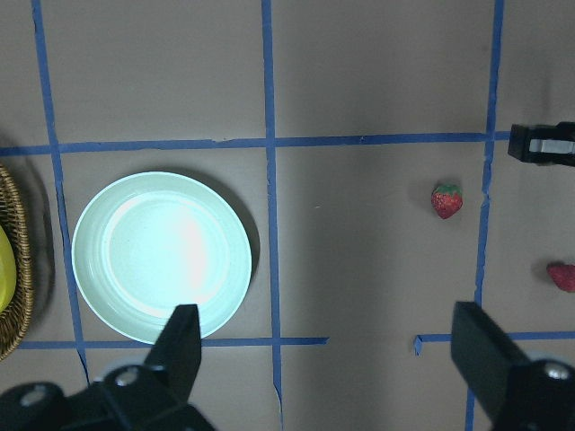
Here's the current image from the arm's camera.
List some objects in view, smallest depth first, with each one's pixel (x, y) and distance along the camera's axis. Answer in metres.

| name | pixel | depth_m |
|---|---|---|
| red strawberry | [446, 199] | 0.439 |
| yellow fruit | [7, 262] | 0.452 |
| light green plate | [148, 244] | 0.476 |
| brown wicker basket | [15, 319] | 0.476 |

